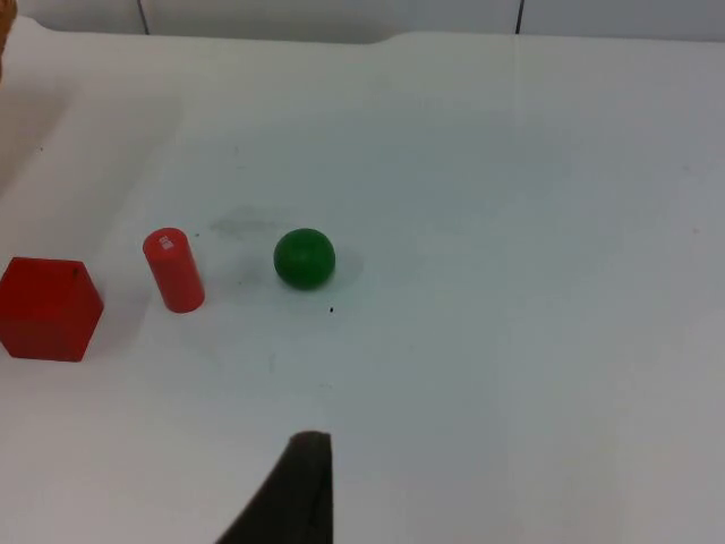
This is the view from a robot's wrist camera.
Question: Depth to the cube at pixel column 47, row 308, please. (Unit: centimeters) Format: JSON
Answer: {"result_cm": 44.2}

Question: Check which of the surface at column 667, row 26 and the cylinder at pixel column 173, row 270 is farther from the camera. Format: JSON
Answer: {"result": "surface at column 667, row 26"}

Question: I need to know which is nearer the camera, the ball at pixel column 305, row 256 or the surface at column 484, row 517. Format: JSON
Answer: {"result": "surface at column 484, row 517"}

Question: Tell me whether the surface at column 135, row 355 is closer to the camera than the surface at column 82, row 167. Format: JSON
Answer: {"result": true}

Question: distance from camera to the surface at column 691, row 365, in centimeters? Format: JSON
Answer: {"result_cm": 45.9}

Question: Say which is more distant from the camera: the surface at column 470, row 270 or the surface at column 165, row 137. Format: JSON
Answer: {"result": "surface at column 165, row 137"}

